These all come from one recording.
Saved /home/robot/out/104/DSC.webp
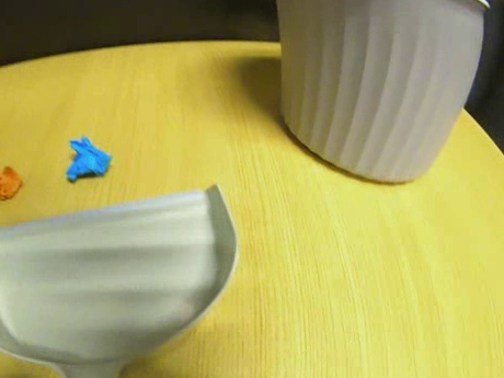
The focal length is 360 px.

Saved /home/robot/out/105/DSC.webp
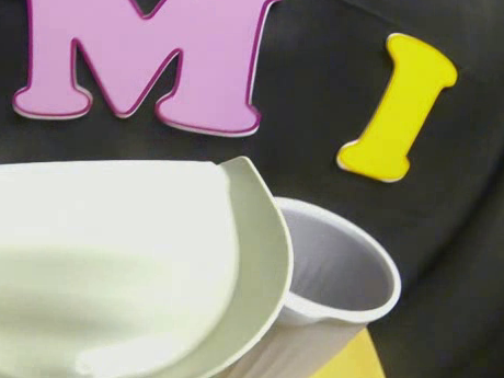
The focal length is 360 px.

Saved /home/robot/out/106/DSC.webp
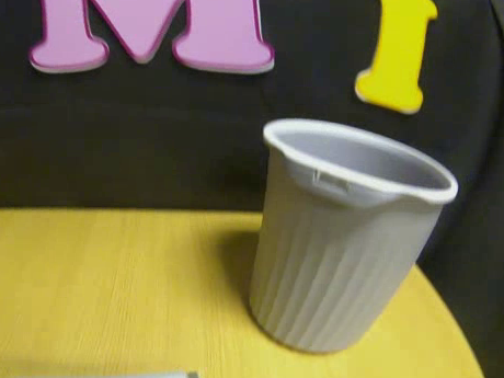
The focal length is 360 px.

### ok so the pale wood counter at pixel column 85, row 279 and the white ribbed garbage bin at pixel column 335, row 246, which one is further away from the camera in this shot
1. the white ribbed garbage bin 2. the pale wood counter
2

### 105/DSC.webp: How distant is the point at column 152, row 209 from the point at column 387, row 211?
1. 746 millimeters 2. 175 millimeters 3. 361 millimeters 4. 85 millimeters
3

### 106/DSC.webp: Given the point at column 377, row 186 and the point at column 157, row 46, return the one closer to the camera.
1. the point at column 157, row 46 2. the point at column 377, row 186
2

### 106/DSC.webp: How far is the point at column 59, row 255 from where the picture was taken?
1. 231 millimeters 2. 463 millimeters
2

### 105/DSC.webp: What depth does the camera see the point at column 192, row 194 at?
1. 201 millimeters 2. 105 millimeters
1

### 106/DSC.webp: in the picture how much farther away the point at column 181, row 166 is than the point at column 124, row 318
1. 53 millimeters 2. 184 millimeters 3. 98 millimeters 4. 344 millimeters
2

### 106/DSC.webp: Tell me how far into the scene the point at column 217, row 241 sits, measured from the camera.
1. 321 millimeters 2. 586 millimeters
2

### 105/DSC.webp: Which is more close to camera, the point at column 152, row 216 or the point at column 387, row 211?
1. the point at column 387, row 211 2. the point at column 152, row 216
2

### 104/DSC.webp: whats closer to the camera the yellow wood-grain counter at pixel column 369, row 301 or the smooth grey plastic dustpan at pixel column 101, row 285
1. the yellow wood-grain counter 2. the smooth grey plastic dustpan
2

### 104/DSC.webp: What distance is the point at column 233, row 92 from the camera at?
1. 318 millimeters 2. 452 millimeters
2

